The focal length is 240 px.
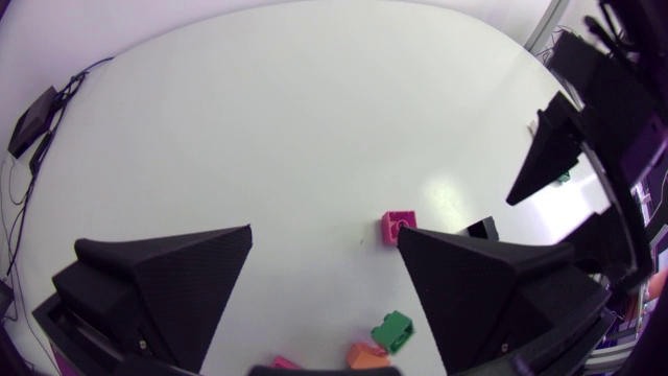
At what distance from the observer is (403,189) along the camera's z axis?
265 mm

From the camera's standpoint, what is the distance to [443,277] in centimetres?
7.1

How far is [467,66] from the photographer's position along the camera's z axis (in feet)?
1.382

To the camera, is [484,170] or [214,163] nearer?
[214,163]

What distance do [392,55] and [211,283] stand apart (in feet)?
1.455

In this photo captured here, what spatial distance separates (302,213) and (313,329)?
0.391ft

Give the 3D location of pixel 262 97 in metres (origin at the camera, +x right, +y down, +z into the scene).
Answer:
(-0.084, -0.101, 0.314)

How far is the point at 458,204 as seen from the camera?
261mm

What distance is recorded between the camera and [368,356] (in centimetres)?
15.3

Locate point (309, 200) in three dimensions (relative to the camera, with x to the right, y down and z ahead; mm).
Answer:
(-14, 32, 250)

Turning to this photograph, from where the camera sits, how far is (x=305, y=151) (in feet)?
0.909

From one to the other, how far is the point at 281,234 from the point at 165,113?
25.2 centimetres

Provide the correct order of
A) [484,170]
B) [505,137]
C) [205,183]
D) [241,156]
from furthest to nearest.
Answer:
[505,137]
[484,170]
[241,156]
[205,183]

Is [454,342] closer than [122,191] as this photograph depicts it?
Yes

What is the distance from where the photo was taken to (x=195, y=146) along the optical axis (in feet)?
0.881

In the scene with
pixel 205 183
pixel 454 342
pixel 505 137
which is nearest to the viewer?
pixel 454 342

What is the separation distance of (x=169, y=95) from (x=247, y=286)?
1.007ft

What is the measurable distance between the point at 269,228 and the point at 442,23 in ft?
2.256

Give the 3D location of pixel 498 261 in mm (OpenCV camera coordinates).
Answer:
(45, 23, 45)

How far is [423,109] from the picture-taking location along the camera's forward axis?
1.088 feet

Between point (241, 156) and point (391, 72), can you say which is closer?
point (241, 156)

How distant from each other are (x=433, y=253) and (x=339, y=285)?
0.510ft

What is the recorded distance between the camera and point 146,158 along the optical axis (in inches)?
10.01
